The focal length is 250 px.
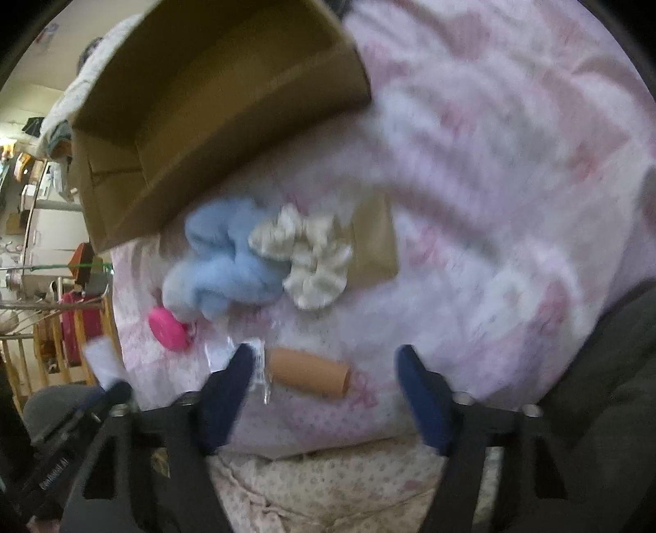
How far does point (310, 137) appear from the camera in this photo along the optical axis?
6.07 inches

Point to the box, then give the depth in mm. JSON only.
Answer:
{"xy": [213, 107], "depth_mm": 188}

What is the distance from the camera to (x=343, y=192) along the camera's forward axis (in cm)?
14.5

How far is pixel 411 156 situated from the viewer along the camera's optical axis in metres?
0.124

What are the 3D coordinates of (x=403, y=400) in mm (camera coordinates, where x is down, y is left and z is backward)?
(69, -46, -134)

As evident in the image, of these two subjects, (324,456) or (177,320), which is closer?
(177,320)

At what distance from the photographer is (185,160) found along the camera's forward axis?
12.4cm

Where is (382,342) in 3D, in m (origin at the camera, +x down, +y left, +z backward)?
(0.033, -0.032, -0.140)

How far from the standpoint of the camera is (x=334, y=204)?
15.0 cm

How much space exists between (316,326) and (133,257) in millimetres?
267

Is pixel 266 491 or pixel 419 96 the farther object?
pixel 266 491

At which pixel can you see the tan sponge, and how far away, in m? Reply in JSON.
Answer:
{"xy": [311, 373], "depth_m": 0.144}

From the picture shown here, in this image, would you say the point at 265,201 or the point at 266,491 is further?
the point at 266,491

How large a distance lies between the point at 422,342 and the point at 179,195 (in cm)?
21.5

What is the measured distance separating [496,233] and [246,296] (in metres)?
0.154

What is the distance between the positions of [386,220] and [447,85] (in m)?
0.103

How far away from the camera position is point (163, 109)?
7.92 inches

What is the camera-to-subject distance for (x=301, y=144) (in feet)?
0.515

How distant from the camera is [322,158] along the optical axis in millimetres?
150
